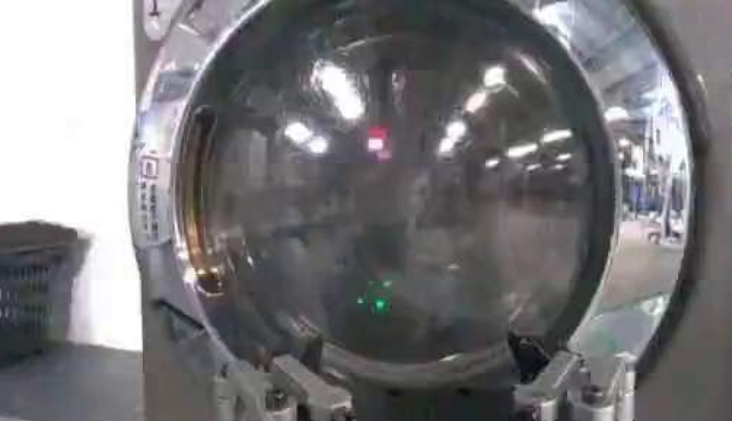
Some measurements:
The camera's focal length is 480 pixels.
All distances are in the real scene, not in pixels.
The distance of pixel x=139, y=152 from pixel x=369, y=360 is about 33 centimetres.
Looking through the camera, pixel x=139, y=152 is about 54 centimetres away.
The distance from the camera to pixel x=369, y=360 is 52 centimetres.
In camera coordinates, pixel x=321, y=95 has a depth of 53 centimetres.
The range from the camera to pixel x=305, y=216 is 54 centimetres.
